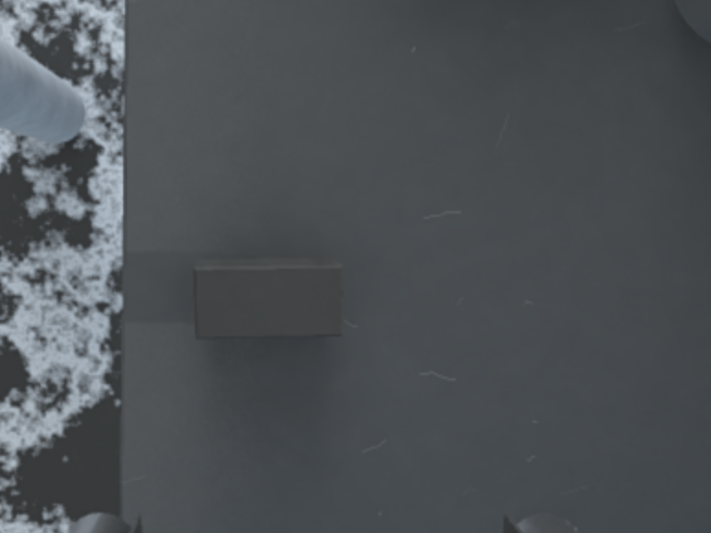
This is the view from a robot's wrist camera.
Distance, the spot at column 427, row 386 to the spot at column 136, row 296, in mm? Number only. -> 164
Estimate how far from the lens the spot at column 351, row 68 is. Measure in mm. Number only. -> 374
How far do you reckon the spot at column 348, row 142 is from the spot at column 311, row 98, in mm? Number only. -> 29
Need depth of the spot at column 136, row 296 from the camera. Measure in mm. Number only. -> 366
